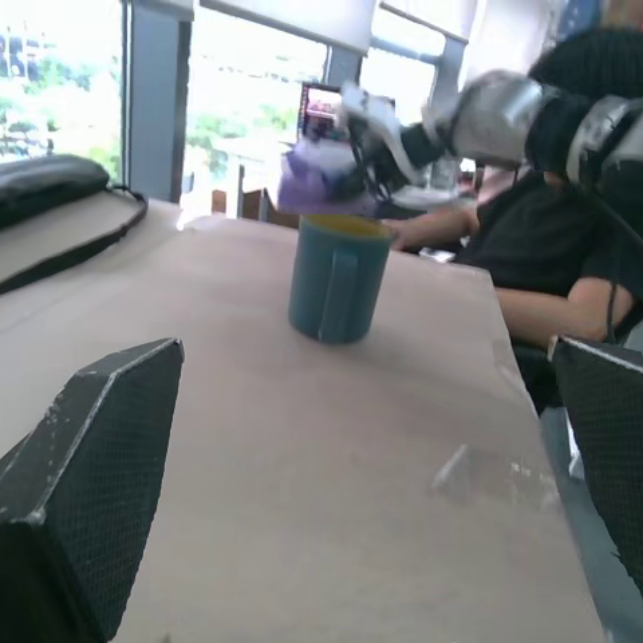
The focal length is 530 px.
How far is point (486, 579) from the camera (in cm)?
24.2
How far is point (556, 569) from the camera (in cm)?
25.4
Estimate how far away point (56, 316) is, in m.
0.40
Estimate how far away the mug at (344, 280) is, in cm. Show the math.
Real size ≈ 6.8 cm
Edges: (294, 273), (380, 285)
Size in pixels = sqrt((380 - 294)^2 + (285 - 273)^2) = 87 px
Depth = focal length * real size / size in pixels = 530 * 6.8 / 87 = 41.4 cm
